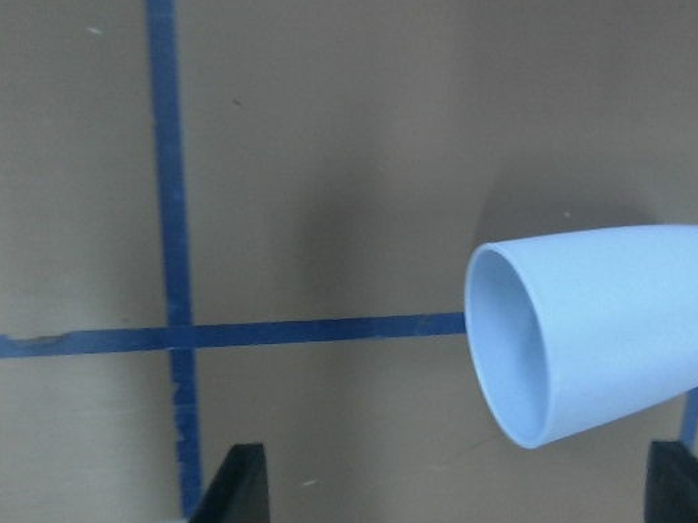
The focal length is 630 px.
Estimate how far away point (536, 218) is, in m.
0.271
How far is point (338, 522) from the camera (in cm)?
29.5
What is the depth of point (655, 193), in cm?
28.2
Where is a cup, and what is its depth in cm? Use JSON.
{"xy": [602, 324], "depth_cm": 21.6}
